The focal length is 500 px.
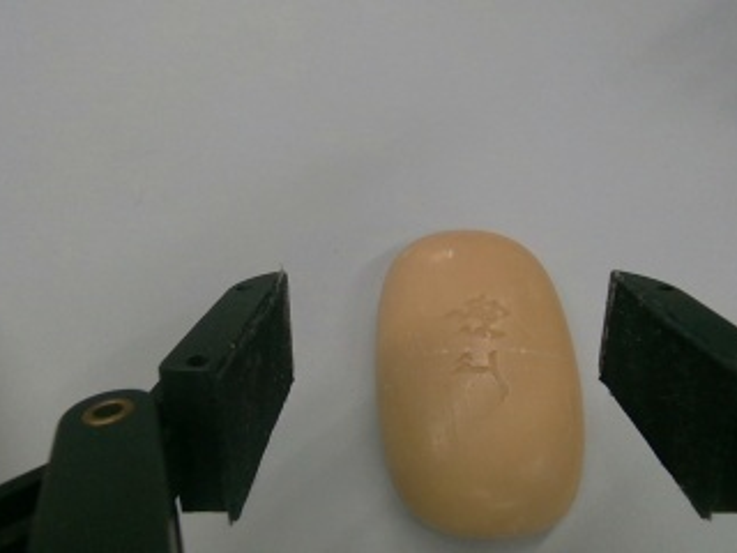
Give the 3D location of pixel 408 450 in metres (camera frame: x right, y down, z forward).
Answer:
(0.010, 0.044, 0.127)

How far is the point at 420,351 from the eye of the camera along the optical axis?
13.6cm

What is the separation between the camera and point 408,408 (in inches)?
5.12

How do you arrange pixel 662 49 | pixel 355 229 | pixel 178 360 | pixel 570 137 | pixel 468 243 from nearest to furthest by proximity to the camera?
pixel 178 360, pixel 468 243, pixel 355 229, pixel 570 137, pixel 662 49

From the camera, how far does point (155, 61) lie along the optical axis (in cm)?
23.9

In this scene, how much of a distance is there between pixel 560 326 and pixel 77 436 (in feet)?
0.392

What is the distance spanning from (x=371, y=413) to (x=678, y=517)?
0.090 m

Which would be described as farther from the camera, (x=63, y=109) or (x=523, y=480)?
(x=63, y=109)

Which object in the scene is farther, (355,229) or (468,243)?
(355,229)

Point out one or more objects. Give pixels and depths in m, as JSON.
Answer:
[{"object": "soap", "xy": [477, 381], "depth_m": 0.128}]

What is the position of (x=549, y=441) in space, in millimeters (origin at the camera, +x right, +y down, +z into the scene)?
(45, 41, 123)

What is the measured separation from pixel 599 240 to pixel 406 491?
116 millimetres

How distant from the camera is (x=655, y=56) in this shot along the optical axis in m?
0.237

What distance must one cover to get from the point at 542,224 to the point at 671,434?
0.119 metres

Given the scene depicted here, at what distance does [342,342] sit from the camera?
163 mm

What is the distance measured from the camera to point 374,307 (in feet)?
0.554

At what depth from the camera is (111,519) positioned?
0.164 feet

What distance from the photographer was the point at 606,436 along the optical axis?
0.144 m
